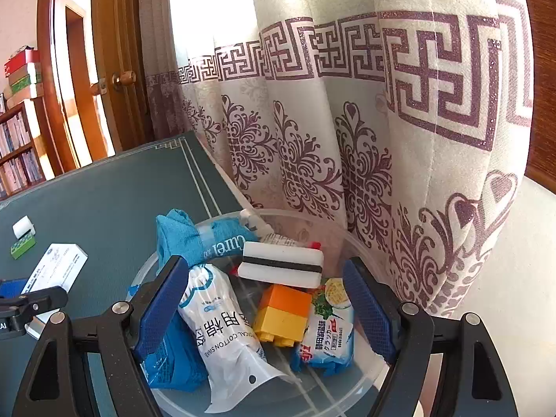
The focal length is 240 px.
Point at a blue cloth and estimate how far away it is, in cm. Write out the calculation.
Pixel: (225, 236)
Endpoints: (157, 240), (249, 230)
Apparent span = √((249 − 157)² + (240 − 230)²) = 93 px
Actual span ≈ 8.7 cm
Distance = focal length × actual span / apparent span = 240 × 8.7 / 93 = 22.5 cm
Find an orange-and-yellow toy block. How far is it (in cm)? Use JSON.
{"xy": [284, 307], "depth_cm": 16.0}
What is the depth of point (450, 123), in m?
0.069
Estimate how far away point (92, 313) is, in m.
0.190
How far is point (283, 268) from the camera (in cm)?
16.3
